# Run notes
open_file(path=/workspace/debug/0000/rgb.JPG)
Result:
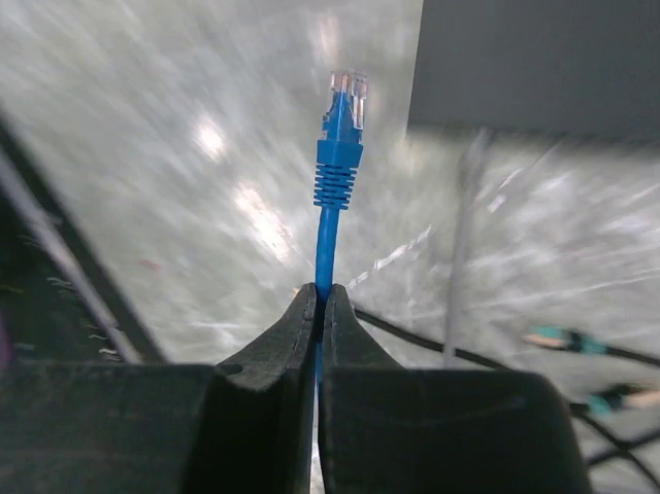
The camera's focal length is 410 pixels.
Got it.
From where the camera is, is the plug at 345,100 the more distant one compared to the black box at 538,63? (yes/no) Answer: no
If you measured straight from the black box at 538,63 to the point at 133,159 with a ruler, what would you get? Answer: 27.9cm or so.
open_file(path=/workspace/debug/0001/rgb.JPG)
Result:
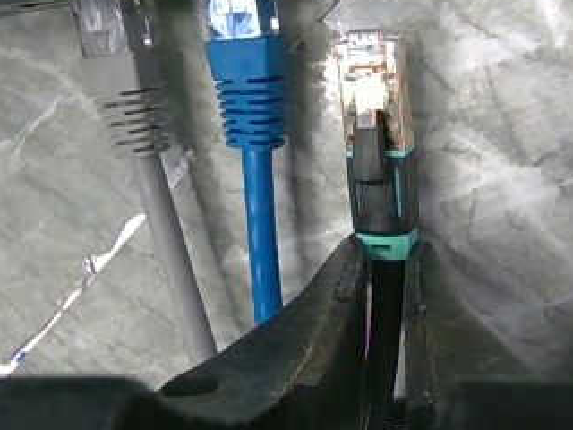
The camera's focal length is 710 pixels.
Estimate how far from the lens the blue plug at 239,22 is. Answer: It's roughly 13.2cm from the lens.
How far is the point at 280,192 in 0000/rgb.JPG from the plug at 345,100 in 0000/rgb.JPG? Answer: Roughly 16.7cm.
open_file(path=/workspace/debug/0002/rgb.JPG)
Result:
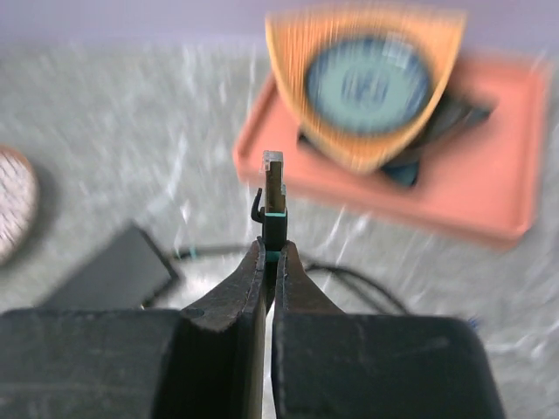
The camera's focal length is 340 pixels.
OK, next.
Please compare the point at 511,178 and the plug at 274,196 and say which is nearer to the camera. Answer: Pretty sure it's the plug at 274,196.
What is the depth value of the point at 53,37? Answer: That's 62.6cm.
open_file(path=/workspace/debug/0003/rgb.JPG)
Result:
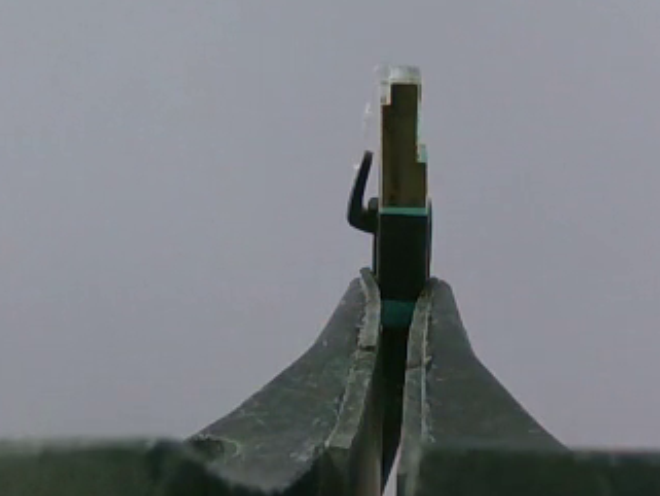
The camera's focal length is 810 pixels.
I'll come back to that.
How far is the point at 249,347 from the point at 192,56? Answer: Estimated: 27.4cm.
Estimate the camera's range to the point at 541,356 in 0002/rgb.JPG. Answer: I'd say 33.8cm.
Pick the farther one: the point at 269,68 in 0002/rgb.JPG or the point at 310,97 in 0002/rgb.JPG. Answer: I'd go with the point at 269,68 in 0002/rgb.JPG.
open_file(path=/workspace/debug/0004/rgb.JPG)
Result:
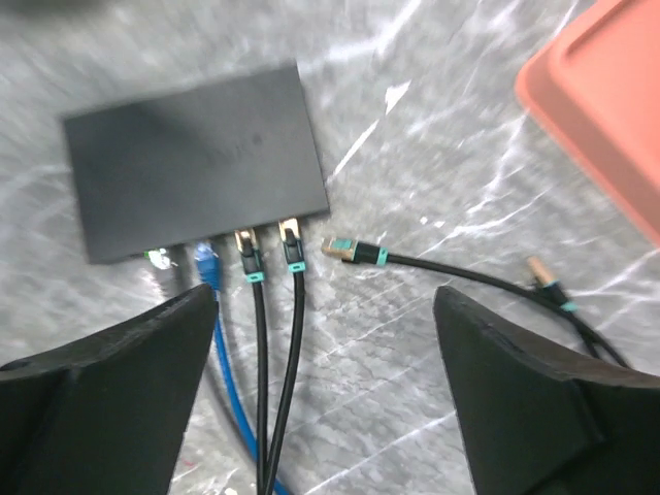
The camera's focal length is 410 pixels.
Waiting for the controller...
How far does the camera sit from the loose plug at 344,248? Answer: I'd estimate 26.7cm.
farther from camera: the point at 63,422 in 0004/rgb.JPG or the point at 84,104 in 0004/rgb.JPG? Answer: It's the point at 84,104 in 0004/rgb.JPG.
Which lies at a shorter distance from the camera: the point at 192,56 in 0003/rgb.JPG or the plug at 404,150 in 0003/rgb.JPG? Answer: Going with the plug at 404,150 in 0003/rgb.JPG.
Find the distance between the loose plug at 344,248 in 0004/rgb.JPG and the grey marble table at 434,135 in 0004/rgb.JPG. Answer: I get 10.3cm.
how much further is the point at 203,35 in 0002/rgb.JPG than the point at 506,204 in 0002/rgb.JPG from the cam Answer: by 17.5cm
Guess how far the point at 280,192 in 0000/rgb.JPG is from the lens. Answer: 28.5cm, roughly.
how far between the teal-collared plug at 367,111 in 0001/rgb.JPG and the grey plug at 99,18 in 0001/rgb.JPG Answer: Roughly 5.7cm in a straight line.
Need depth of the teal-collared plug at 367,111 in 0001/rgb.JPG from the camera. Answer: Roughly 12.5cm from the viewpoint.
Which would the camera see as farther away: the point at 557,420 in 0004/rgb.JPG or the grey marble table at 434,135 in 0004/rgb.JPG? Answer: The grey marble table at 434,135 in 0004/rgb.JPG is further away.
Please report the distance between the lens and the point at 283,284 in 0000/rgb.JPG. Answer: Looks like 28.8cm.
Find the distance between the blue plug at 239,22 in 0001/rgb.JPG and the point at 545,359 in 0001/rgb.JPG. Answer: Around 9.3cm.
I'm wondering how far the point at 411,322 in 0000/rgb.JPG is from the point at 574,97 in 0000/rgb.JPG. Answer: roughly 17.0cm
